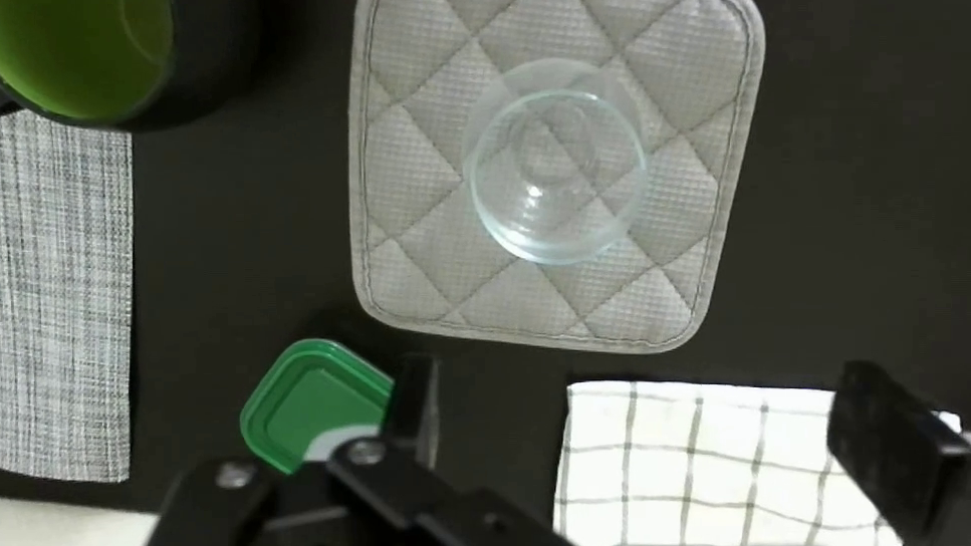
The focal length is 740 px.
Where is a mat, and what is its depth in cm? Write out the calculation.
Pixel: (534, 307)
Edge pixels: (349, 132), (739, 171)
Size in the image = sqrt((739 - 349)^2 + (171 - 132)^2) = 392 px
Physical size: about 21.2 cm
Distance from the camera = focal length * physical size / size in the image = 740 * 21.2 / 392 = 40.0 cm
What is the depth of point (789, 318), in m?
0.433
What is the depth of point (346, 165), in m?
0.411
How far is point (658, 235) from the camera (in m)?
0.416
